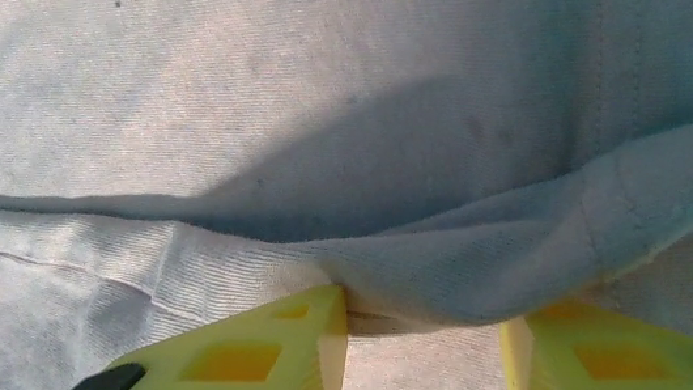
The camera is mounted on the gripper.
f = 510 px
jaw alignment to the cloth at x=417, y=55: 0.1 centimetres to the left; 3.7 centimetres up
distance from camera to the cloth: 10.7 centimetres
